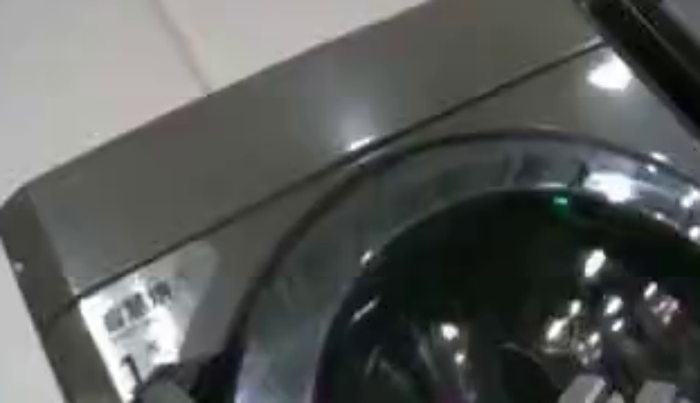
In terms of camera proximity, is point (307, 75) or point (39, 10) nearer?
point (307, 75)

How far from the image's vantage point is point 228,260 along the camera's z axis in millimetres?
671

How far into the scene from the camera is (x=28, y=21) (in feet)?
5.807

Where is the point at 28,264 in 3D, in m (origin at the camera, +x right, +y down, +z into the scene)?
(-0.299, 0.058, 0.681)

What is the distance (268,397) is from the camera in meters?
0.587

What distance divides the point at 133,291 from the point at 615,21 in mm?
678

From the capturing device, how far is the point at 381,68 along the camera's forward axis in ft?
2.617

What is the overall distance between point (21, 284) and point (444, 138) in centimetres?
42.9

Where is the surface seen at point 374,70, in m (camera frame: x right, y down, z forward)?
(0.026, -0.139, 0.795)

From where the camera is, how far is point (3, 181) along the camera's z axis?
61.22 inches

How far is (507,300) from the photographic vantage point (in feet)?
2.339

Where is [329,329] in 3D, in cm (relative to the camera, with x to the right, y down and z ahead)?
(-1.7, 10.5, 61.3)

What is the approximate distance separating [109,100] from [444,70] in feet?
3.628

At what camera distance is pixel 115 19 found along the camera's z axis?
1808 millimetres

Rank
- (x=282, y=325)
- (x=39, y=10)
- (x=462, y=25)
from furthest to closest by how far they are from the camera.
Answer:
(x=39, y=10) > (x=462, y=25) > (x=282, y=325)

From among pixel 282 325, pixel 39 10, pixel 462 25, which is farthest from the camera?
pixel 39 10

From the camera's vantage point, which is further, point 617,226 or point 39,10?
point 39,10

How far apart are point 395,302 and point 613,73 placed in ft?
1.236

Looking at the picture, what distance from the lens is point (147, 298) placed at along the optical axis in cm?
65.2

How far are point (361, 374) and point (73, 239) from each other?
0.288 m

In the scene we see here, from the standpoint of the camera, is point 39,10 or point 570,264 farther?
point 39,10

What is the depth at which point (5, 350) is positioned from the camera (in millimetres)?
1388

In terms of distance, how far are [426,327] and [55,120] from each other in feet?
4.089
